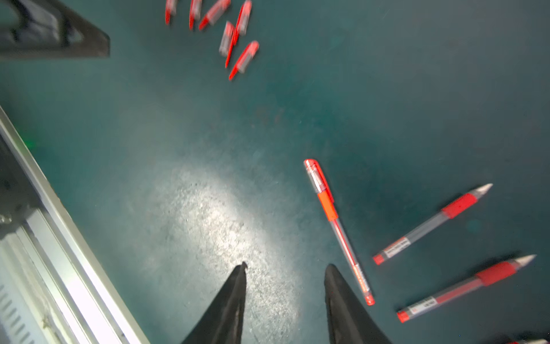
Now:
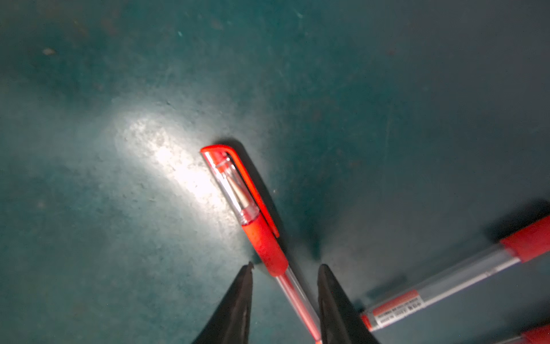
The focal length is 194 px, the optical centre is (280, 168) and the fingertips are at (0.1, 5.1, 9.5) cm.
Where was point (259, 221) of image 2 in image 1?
[324, 192]
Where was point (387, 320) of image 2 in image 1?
[391, 251]
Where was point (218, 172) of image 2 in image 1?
[311, 169]
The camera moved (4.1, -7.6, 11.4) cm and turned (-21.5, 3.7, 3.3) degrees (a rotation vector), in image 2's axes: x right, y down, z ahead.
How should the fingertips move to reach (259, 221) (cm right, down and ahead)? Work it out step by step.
Same point in image 1: (324, 192)
Lens distortion: small
Corrected for the turn = (324, 192) rotated by (21.5, -3.7, -3.3) degrees = (311, 116)
Parallax in y = 116 − 221 = -105 px
Pixels from centre = 116 − 168 = -52 px
Depth = (focal length × move down − pixels from centre × move ahead) / parallax = (194 × (-7.6) − (-52) × 11.4) / (-105) = (-1474.4 − (-592.8)) / (-105) = -881.6 / (-105) = 8.4 cm
Right of the camera ≈ -0.9 cm
Down from the camera ≈ 2.1 cm
From the fingertips = (right, down, depth) − fingertips = (-0.9, 2.1, 8.4) − (0.1, 5.1, 9.5) = (-1.0, -3.0, -1.1) cm
Between the fingers? no
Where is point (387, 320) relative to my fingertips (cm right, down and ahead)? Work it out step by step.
Same point in image 1: (391, 251)
Lens distortion: small
Corrected for the turn = (391, 251) rotated by (21.5, -3.7, -3.3) degrees = (370, 167)
Parallax in y = 167 − 320 = -153 px
Pixels from centre = 167 − 168 = -1 px
Depth = (focal length × move down − pixels from centre × move ahead) / parallax = (194 × (-7.6) − (-1) × 11.4) / (-153) = (-1474.4 − (-11.4)) / (-153) = -1463 / (-153) = 9.6 cm
Right of the camera ≈ 5.3 cm
Down from the camera ≈ 7.0 cm
From the fingertips = (right, down, depth) − fingertips = (5.3, 7.0, 9.6) − (0.1, 5.1, 9.5) = (5.2, 1.9, 0.1) cm
Between the fingers? no
